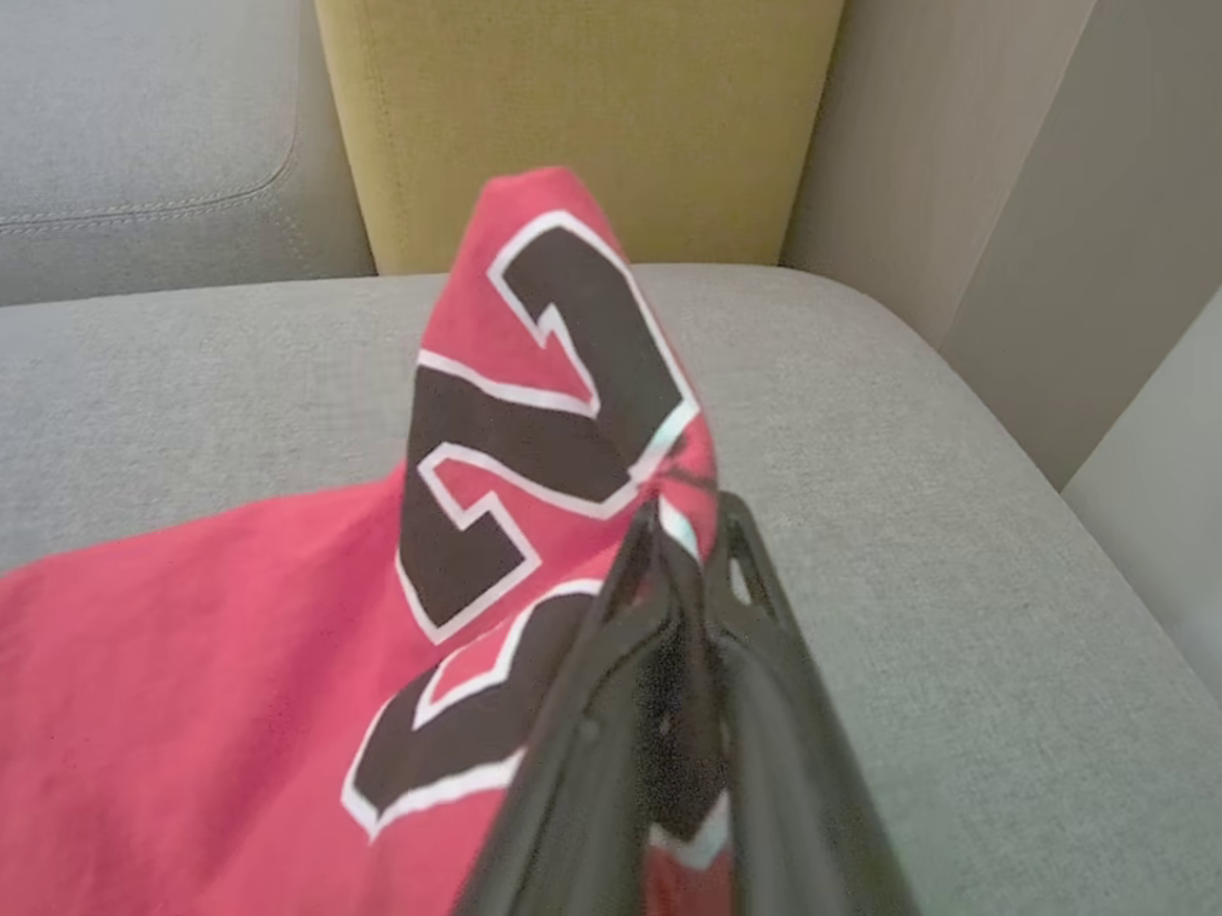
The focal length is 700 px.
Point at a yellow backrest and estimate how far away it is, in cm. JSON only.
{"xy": [569, 64], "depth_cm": 39.3}
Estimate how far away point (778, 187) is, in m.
0.506
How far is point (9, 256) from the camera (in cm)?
40.9
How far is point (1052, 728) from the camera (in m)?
0.222
